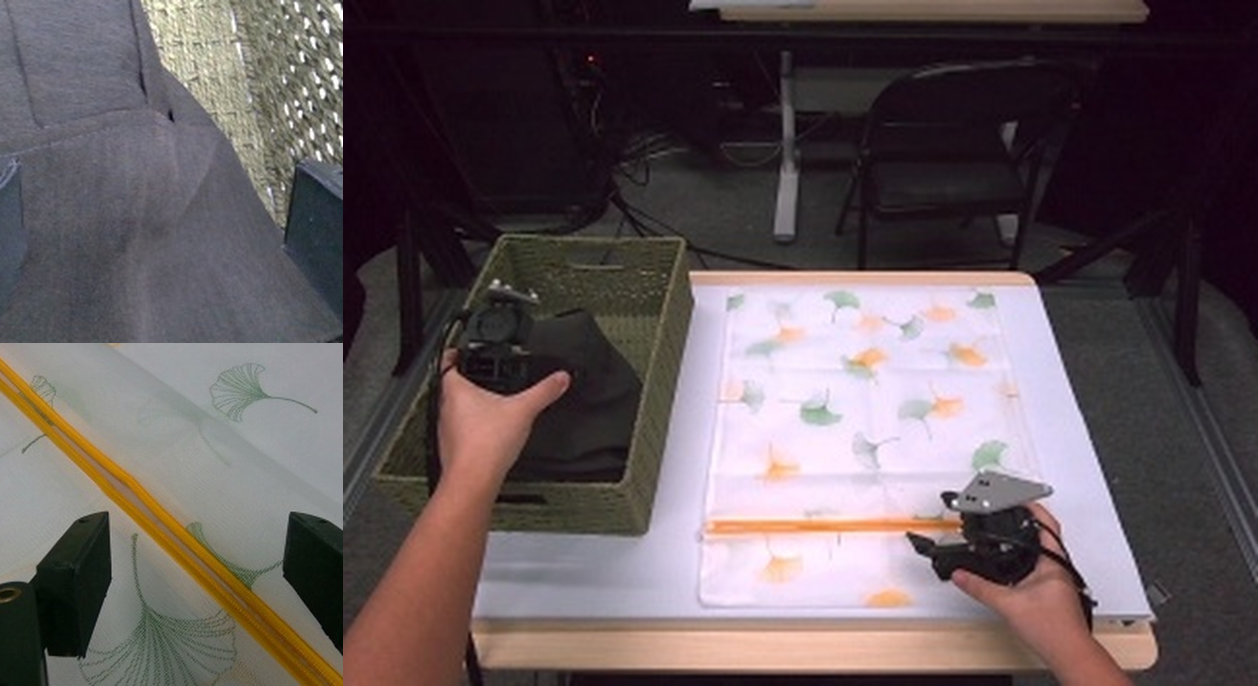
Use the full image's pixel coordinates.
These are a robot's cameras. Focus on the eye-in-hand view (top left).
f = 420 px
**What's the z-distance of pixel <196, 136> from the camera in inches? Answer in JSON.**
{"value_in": 8.3}

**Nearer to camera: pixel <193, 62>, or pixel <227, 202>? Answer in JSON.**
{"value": "pixel <227, 202>"}

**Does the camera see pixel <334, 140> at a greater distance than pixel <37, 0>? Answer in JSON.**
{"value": true}

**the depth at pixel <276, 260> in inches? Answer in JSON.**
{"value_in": 7.8}

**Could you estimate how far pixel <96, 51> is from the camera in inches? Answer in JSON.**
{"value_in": 5.7}

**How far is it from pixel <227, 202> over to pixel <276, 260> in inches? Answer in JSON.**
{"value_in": 1.4}

